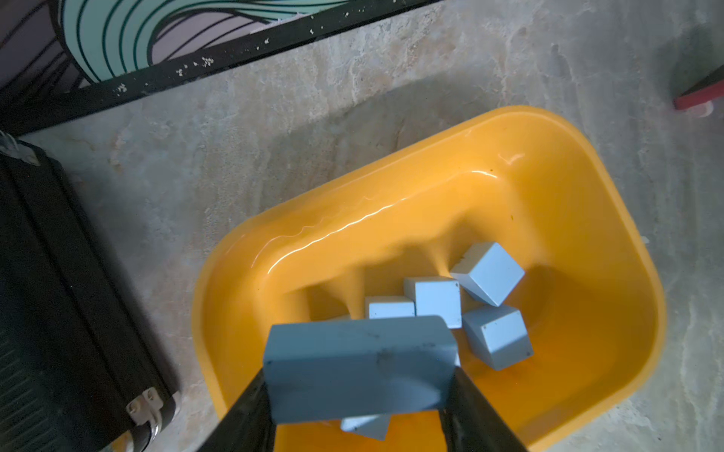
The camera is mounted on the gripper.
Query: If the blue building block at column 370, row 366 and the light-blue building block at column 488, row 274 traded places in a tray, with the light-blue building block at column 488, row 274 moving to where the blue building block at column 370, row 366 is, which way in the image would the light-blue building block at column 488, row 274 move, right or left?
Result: left
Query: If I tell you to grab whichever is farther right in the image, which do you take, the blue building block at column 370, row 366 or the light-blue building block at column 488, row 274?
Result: the light-blue building block
